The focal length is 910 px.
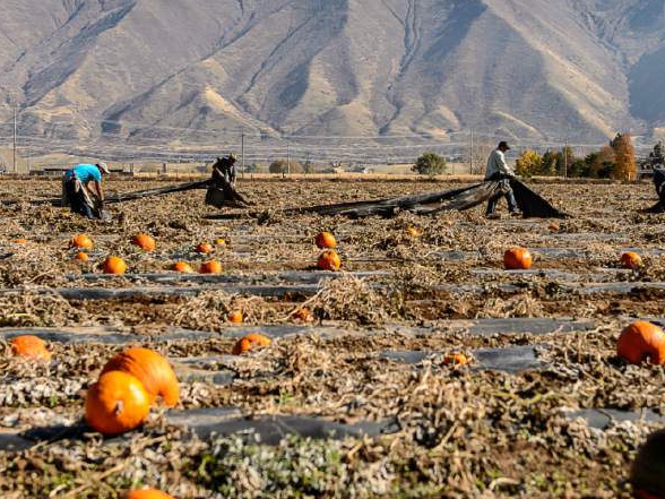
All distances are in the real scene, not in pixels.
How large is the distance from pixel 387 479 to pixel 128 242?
10978mm

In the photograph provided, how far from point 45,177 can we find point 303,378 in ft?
153

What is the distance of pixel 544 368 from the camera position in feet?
20.3

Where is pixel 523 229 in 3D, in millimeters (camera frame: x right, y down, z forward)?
(3626, -387, 17171)

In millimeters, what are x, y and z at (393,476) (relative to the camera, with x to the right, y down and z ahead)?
(298, 1119, 4462)

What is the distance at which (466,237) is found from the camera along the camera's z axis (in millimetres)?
14934

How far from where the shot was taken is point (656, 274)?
11.0m

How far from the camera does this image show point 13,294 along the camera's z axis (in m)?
9.04

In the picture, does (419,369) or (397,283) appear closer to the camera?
(419,369)

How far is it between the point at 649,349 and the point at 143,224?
42.9ft

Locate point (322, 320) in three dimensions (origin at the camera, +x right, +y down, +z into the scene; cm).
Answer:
(-8, 64, 820)

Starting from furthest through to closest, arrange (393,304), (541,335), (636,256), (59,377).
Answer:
(636,256) → (393,304) → (541,335) → (59,377)

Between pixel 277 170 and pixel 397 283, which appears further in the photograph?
pixel 277 170

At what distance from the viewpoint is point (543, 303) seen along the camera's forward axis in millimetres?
9174

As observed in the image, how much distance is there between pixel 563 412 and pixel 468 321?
112 inches

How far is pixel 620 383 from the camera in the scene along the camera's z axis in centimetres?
572

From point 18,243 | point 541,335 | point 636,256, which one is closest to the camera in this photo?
point 541,335

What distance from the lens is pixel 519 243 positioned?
1478 centimetres

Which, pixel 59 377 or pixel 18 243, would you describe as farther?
pixel 18 243

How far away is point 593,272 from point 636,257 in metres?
0.91

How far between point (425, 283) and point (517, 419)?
16.5 feet

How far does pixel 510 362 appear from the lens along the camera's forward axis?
642 centimetres

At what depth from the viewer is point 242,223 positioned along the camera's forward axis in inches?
749
